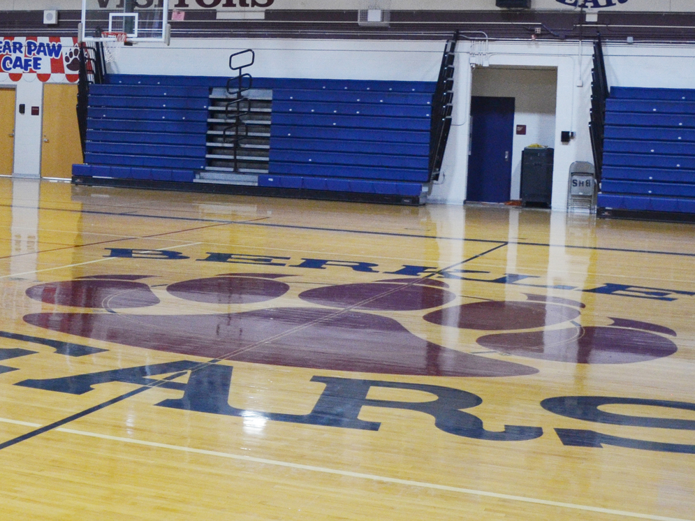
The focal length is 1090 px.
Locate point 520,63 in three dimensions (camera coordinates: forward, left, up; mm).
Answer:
(17523, -2702, 3101)

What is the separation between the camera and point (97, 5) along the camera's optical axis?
19.1 meters

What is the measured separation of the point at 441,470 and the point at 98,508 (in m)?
1.17

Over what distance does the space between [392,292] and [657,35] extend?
10.7 m

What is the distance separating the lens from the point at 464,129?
17.9 meters

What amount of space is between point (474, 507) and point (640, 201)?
1379cm

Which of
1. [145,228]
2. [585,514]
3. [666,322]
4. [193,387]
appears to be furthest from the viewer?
[145,228]

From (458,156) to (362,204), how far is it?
73.7 inches

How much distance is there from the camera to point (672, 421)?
4.48m

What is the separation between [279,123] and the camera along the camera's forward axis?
18.1 meters

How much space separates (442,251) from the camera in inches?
417

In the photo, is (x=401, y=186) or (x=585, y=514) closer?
(x=585, y=514)

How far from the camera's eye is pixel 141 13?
54.9ft

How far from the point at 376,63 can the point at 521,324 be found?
39.4ft

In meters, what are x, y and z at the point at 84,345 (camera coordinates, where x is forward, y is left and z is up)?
(5.35, 1.31, -0.42)

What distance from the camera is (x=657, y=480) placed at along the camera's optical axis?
3658 mm

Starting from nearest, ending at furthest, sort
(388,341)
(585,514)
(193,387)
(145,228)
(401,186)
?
(585,514) → (193,387) → (388,341) → (145,228) → (401,186)

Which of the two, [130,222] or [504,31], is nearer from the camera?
[130,222]

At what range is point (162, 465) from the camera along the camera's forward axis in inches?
138

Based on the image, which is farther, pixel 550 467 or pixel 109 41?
pixel 109 41

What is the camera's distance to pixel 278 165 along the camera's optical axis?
18.1m

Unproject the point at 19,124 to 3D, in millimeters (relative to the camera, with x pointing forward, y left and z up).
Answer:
(20559, 6289, 2617)

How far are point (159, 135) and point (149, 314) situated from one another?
504 inches
